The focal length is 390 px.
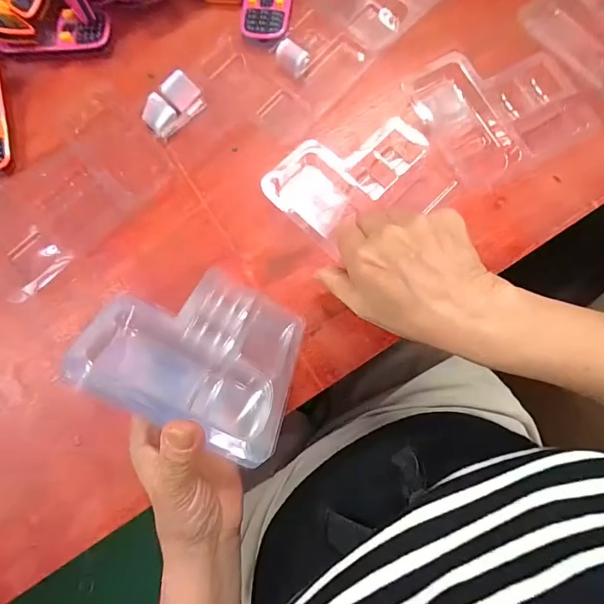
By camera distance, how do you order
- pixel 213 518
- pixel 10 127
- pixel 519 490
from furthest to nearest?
pixel 10 127 → pixel 213 518 → pixel 519 490

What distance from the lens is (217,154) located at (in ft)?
1.140

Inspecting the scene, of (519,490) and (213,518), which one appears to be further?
(213,518)

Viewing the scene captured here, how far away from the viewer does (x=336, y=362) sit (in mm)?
320

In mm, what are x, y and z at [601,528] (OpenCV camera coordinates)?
(140, 106, 179)

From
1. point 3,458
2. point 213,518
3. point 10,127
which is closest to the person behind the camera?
point 213,518

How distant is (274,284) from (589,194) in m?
0.284

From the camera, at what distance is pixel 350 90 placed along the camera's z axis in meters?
0.358

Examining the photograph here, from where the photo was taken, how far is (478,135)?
337 millimetres

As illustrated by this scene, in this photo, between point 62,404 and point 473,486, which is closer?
point 473,486

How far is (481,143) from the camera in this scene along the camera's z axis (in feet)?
1.107

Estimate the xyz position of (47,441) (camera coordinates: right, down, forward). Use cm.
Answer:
(-20.4, 11.1, 30.9)

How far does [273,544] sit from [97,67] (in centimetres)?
45.9

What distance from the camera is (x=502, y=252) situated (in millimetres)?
331

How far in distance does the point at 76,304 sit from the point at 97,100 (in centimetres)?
19.4

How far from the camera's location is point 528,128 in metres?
0.337

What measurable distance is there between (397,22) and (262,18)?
125 millimetres

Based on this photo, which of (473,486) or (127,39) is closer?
(473,486)

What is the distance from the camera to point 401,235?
234mm

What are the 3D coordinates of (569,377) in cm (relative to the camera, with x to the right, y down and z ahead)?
(15.7, 4.4, 22.5)

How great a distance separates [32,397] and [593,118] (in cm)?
53.6

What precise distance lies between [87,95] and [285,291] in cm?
26.4

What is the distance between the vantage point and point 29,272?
0.334 metres
